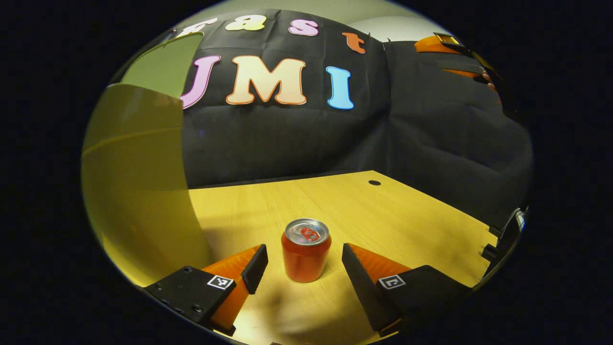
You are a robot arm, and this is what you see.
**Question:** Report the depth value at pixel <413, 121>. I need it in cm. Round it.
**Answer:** Approximately 67 centimeters.

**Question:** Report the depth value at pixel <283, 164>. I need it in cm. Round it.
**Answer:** Approximately 66 centimeters.

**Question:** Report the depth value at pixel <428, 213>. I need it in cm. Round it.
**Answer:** Approximately 35 centimeters.

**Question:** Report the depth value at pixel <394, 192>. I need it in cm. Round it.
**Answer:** Approximately 50 centimeters.

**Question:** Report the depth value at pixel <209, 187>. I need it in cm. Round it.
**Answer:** Approximately 55 centimeters.

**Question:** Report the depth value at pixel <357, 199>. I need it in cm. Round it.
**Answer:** Approximately 45 centimeters.

